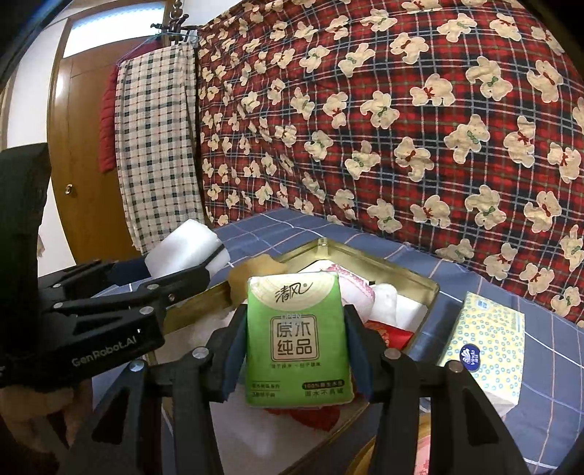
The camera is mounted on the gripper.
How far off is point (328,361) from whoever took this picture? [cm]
9.1 cm.
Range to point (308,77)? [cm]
37.1 cm.
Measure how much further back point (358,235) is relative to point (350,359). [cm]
35.6 cm.
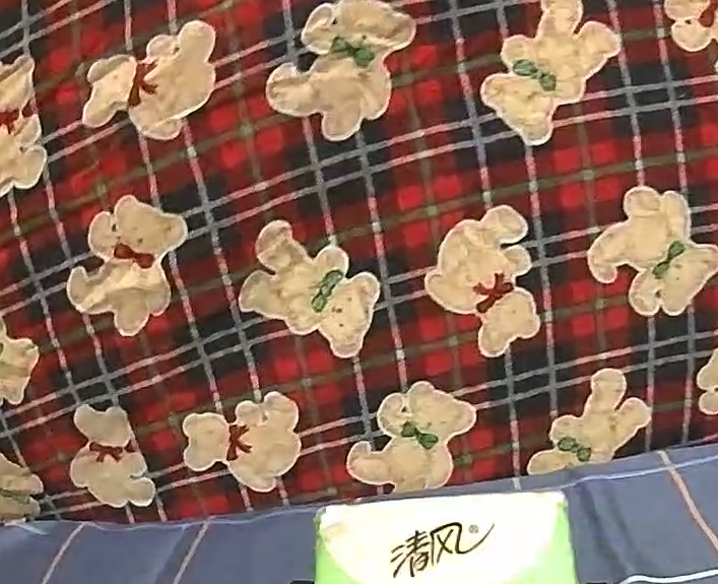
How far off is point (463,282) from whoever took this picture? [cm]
32.3 cm.
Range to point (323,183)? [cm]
31.2 cm.
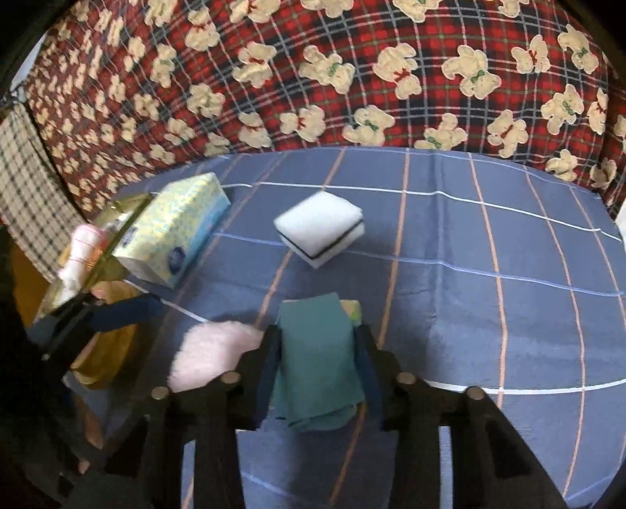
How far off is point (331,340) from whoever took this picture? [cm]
11.1 cm.
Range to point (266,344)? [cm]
9.9 cm.
